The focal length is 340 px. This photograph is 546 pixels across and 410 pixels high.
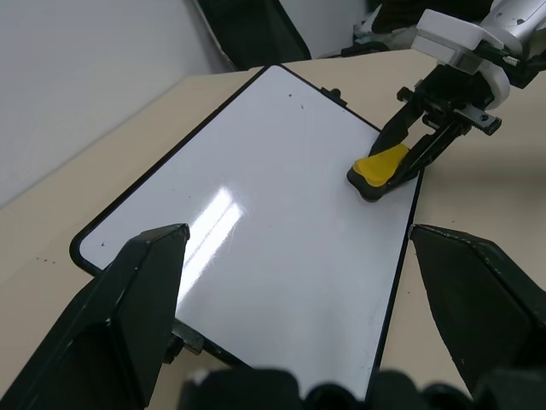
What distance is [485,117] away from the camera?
258mm

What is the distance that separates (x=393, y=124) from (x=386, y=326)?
17.3 centimetres

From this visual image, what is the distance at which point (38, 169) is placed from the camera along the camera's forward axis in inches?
22.77

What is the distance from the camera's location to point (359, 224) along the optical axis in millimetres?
276

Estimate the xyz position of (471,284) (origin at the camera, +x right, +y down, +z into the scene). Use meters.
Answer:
(0.044, 0.017, 0.075)

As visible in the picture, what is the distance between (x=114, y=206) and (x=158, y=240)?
148 millimetres

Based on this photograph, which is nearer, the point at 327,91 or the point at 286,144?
the point at 286,144

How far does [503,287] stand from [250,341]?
0.157 meters

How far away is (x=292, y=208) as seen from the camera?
26.0cm

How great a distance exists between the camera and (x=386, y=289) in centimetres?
25.0

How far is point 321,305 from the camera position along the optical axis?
0.741 feet

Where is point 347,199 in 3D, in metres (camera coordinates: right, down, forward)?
(0.063, -0.006, 0.287)

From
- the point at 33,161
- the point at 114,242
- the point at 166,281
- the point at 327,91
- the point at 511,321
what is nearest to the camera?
the point at 511,321

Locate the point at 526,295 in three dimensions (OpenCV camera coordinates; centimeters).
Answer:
(4.8, 1.7, 6.3)

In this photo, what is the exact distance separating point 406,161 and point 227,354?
20.9 cm

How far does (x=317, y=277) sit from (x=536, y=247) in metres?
0.177

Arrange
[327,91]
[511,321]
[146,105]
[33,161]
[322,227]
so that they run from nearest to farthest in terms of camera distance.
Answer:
[511,321] < [322,227] < [327,91] < [33,161] < [146,105]

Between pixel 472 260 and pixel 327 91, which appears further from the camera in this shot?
pixel 327 91

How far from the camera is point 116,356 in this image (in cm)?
6.1

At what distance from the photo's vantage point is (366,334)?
22.5 cm

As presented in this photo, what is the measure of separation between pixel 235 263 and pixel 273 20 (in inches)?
40.15

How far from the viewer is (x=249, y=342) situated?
197mm

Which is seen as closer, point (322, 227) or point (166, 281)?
point (166, 281)
